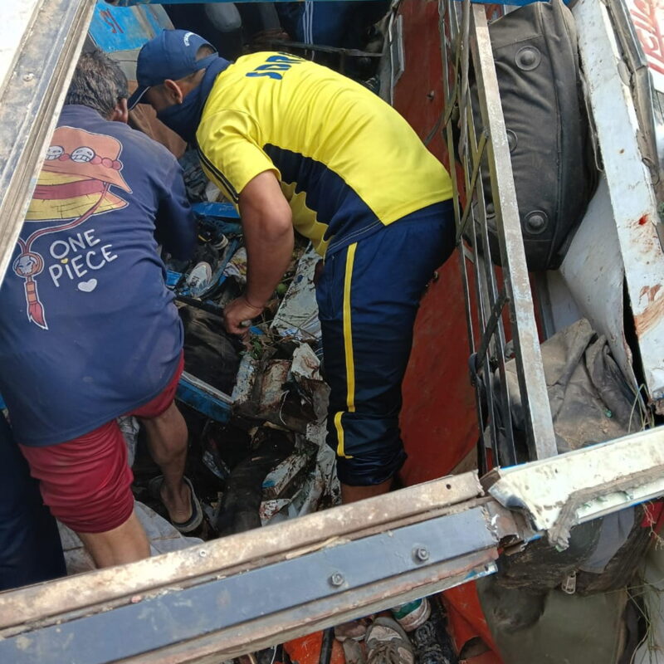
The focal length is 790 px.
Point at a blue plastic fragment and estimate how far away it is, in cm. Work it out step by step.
Position in the image: (202, 401)
Edge pixels: (178, 386), (230, 417)
Size in the image = sqrt((230 - 178)**2 + (417 - 386)**2) = 61 px
Physical size ~ 20.3 cm
Depth = focal length * physical size / size in the image = 790 * 20.3 / 61 = 262.9 cm
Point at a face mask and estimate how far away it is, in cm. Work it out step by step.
Position in the image: (193, 101)
Edge pixels: (175, 132), (220, 57)
Size in the image = sqrt((220 - 175)**2 + (132 - 57)**2) = 87 px
Physical size ~ 24.0 cm
Depth = focal length * physical size / size in the image = 790 * 24.0 / 87 = 217.9 cm
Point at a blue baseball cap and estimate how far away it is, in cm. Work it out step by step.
Position in the image: (168, 60)
Edge pixels: (127, 102), (201, 36)
Size in the image = sqrt((201 - 127)**2 + (102 - 36)**2) = 99 px
Physical size ~ 26.9 cm
Depth = focal length * physical size / size in the image = 790 * 26.9 / 99 = 214.7 cm
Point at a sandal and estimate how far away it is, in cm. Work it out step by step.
Position in the image: (194, 500)
Edge pixels: (152, 478), (198, 525)
Size in the image = sqrt((198 - 152)**2 + (525 - 478)**2) = 66 px
Physical size ~ 20.7 cm
Depth = focal length * physical size / size in the image = 790 * 20.7 / 66 = 247.8 cm
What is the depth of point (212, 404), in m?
2.641
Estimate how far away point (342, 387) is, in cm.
216.6
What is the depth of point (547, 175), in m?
1.923
